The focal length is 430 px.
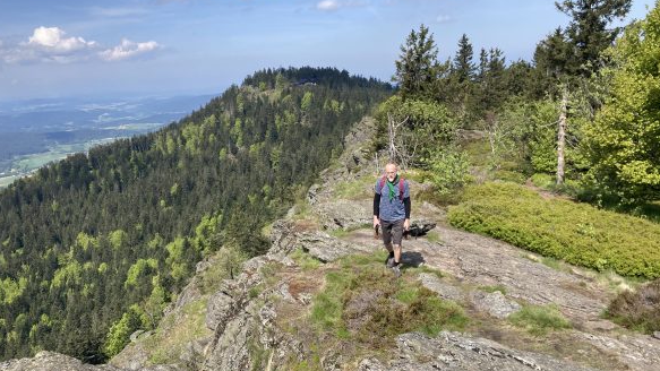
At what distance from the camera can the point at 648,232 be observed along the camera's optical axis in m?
19.6

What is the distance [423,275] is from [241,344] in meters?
6.27

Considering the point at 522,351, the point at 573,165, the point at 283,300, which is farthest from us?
the point at 573,165

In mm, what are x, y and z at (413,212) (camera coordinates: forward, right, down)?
(23137, 4448, 1414)

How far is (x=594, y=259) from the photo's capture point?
57.3 feet

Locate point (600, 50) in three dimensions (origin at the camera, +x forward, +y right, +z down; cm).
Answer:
(4565, 2825, -1412)

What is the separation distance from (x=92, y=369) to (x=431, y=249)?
12196 mm

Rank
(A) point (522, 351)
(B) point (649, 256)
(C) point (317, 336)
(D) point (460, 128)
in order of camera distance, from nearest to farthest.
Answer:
(A) point (522, 351) < (C) point (317, 336) < (B) point (649, 256) < (D) point (460, 128)

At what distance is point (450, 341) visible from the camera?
33.3 feet

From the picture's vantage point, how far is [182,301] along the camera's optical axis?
72.3 metres

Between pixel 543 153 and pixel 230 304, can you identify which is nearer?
pixel 230 304

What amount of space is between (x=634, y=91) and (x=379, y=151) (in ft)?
111

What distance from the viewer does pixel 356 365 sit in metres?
9.87

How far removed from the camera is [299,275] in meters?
15.7

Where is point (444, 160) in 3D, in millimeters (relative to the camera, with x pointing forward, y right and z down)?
(27080, 7102, -1581)

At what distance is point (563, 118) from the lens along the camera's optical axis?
30.5 meters

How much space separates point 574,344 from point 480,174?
95.8 feet

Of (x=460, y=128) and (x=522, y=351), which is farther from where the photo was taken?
(x=460, y=128)

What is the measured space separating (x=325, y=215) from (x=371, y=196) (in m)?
5.04

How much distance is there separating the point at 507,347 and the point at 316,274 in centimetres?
724

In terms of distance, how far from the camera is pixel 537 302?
44.0 feet

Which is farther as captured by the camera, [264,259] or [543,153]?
[543,153]

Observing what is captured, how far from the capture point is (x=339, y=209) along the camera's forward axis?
23.1 meters
